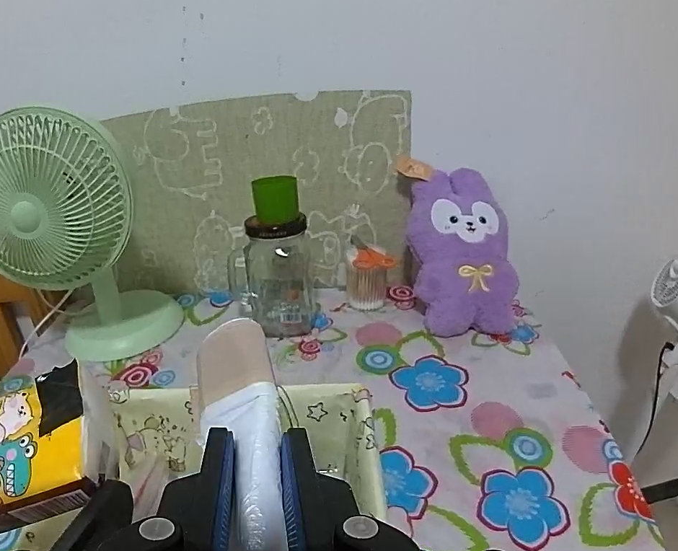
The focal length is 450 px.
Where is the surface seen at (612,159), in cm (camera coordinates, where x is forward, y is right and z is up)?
(60.3, 44.8, 19.6)

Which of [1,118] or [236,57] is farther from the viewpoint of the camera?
[236,57]

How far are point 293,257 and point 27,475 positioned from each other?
0.415 metres

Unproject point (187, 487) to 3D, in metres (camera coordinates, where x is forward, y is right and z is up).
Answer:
(0.086, -0.033, -0.047)

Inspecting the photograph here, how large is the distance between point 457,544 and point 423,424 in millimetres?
134

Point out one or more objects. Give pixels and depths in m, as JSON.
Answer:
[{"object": "purple plush rabbit", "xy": [464, 262], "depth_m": 0.522}]

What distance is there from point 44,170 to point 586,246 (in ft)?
2.488

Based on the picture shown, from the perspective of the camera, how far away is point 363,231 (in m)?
0.643

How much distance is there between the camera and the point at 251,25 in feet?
1.703

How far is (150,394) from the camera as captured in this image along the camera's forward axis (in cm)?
28.3

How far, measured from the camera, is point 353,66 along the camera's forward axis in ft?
1.807

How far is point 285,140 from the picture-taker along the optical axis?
587mm

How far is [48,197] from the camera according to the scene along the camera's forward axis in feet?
1.198

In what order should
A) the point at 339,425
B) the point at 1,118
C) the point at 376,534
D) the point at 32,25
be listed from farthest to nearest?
the point at 32,25 > the point at 1,118 > the point at 339,425 > the point at 376,534

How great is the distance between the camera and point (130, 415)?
28.4 centimetres

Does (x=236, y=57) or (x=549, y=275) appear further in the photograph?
(x=549, y=275)

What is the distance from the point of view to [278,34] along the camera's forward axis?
52.7 centimetres

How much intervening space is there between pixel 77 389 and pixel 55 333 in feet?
1.779
